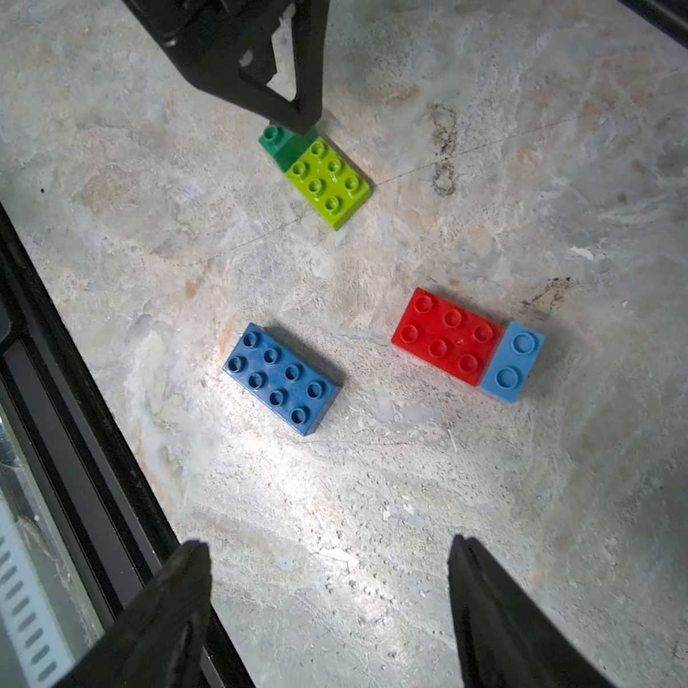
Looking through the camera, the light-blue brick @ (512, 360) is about seven inches away.
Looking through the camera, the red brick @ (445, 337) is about eight inches away.
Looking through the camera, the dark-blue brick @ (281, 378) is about eight inches away.
